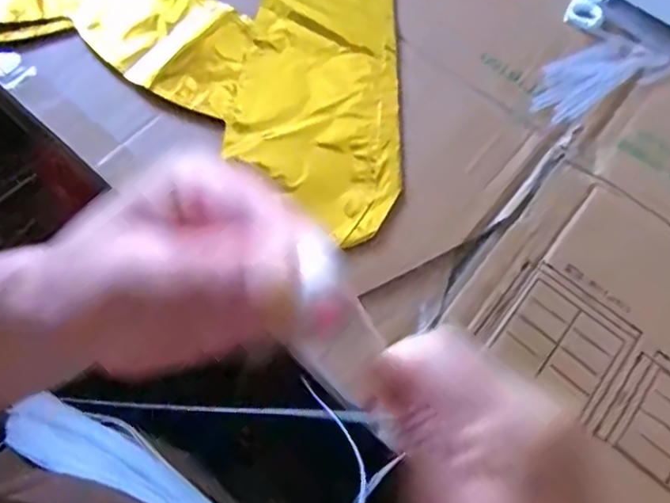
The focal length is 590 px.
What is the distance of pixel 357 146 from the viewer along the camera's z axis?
0.43 metres

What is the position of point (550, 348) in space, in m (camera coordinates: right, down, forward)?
(0.136, 0.060, 0.393)

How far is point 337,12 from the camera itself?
0.48m

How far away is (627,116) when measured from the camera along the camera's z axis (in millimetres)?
477

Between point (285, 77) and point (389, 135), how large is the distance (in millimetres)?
92

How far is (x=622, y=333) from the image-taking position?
0.40 meters

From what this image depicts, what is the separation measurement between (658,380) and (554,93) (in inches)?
8.77

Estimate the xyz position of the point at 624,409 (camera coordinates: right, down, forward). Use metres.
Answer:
(0.175, 0.094, 0.382)

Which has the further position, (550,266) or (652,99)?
(652,99)

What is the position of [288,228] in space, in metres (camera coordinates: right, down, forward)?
(-0.013, -0.007, 0.162)

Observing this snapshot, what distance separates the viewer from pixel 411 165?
42.8cm

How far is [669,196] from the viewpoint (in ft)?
1.47

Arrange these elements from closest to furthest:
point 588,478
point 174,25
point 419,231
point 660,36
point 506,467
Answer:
1. point 506,467
2. point 588,478
3. point 419,231
4. point 174,25
5. point 660,36

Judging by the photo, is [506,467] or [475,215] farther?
[475,215]

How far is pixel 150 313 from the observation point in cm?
17.5

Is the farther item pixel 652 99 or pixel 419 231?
pixel 652 99

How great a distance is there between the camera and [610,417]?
1.241ft

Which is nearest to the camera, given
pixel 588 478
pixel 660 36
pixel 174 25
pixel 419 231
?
pixel 588 478

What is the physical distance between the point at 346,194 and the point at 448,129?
0.330 feet

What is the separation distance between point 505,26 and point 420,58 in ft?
0.29

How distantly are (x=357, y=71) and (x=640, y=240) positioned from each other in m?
0.24

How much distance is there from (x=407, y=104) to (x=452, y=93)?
40 millimetres

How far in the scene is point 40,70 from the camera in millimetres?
450
